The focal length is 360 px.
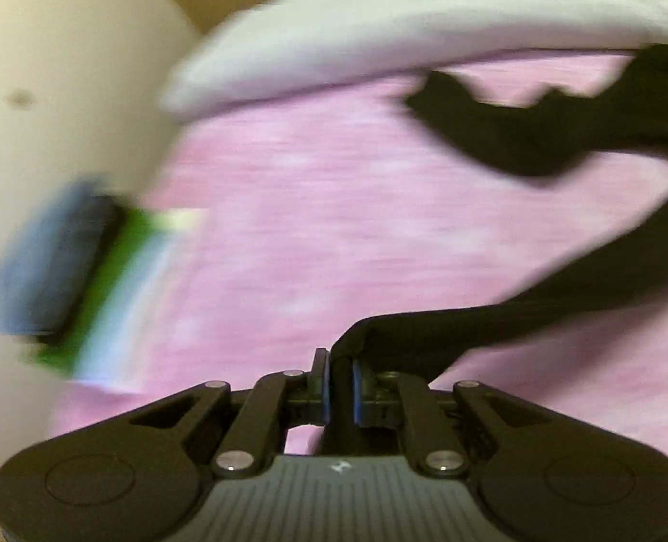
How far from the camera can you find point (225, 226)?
0.533 meters

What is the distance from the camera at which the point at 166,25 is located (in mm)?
1527

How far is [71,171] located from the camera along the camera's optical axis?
4.157 feet

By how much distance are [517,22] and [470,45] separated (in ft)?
0.323

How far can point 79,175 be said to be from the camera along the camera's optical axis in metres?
1.307

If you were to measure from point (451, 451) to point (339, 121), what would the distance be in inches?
22.23

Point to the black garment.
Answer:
(625, 272)

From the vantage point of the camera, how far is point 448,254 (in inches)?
13.79

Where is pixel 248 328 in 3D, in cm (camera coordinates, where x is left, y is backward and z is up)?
(10.1, -40.9, -6.7)

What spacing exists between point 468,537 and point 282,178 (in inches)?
21.16

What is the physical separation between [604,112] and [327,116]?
0.440 meters

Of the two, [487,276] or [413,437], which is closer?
[413,437]

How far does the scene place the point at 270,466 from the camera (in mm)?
60

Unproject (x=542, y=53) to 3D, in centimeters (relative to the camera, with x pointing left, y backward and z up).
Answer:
(-35.3, -44.9, 37.3)

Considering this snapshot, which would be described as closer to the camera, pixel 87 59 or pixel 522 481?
pixel 522 481

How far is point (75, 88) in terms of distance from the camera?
4.011 ft

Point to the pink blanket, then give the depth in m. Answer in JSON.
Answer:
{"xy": [323, 196], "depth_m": 0.472}

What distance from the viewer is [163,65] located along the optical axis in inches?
63.96

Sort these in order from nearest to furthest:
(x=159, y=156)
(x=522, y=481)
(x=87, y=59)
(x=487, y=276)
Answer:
(x=522, y=481) < (x=487, y=276) < (x=87, y=59) < (x=159, y=156)
